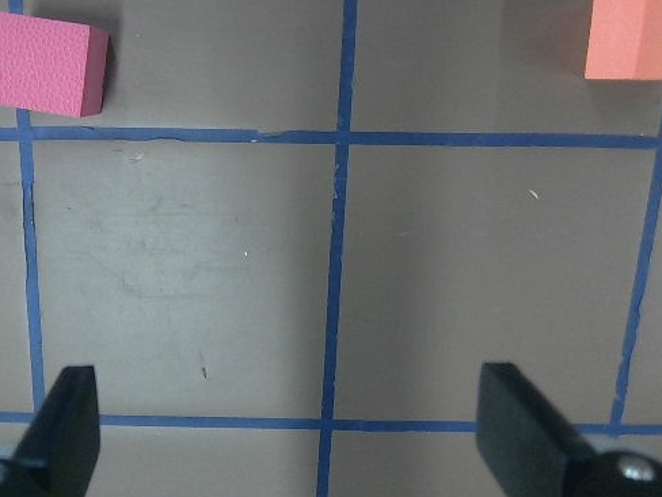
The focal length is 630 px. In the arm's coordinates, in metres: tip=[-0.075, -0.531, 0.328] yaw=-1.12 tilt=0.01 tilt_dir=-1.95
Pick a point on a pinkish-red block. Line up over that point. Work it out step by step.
Pinkish-red block: at (48, 61)
Going straight down, the gripper lands at: (264, 177)
Gap right in the image ≈ -0.140 m
Gap up in the image ≈ 0.087 m
Image right, in the arm's axes = (cos(yaw), sin(yaw)) = (cos(-1.12), sin(-1.12)) = (0.436, -0.900)
Image up, in the arm's axes = (-sin(yaw), cos(yaw)) = (0.900, 0.436)
Move = gap right × image right + gap up × image up = -0.140 × (0.436, -0.900) + 0.087 × (0.900, 0.436) = (0.017, 0.164) m
Target = tip + move = (-0.075, -0.531) + (0.017, 0.164) = (-0.058, -0.367) m
Distance to move = √(0.017² + 0.164²) = 0.165 m
Lined up to begin with (within 0.02 m)? 0.165 ≥ 0.02, so no
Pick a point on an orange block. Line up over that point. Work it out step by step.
Orange block: at (627, 31)
Going straight down, the gripper lands at: (264, 177)
Gap right in the image ≈ 0.240 m
Gap up in the image ≈ 0.101 m
Image right, in the arm's axes = (cos(yaw), sin(yaw)) = (cos(-1.12), sin(-1.12)) = (0.436, -0.900)
Image up, in the arm's axes = (-sin(yaw), cos(yaw)) = (0.900, 0.436)
Move = gap right × image right + gap up × image up = 0.240 × (0.436, -0.900) + 0.101 × (0.900, 0.436) = (0.196, -0.172) m
Target = tip + move = (-0.075, -0.531) + (0.196, -0.172) = (0.121, -0.703) m
Distance to move = √(0.196² + (-0.172)²) = 0.261 m
Lined up to begin with (within 0.02 m)? 0.261 ≥ 0.02, so no
